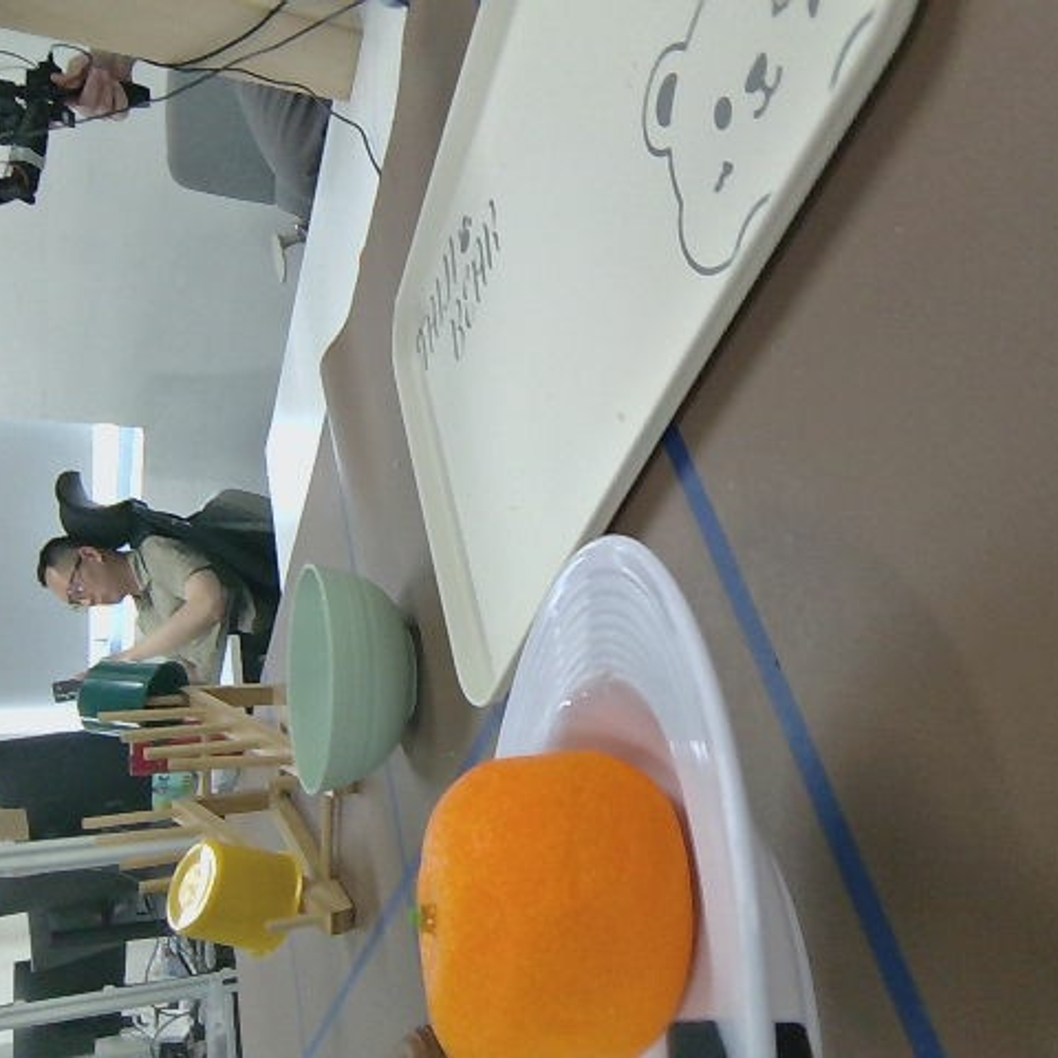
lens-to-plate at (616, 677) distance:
9.1 in
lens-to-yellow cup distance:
28.0 in
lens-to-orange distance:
7.3 in
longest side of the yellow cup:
3.7 in
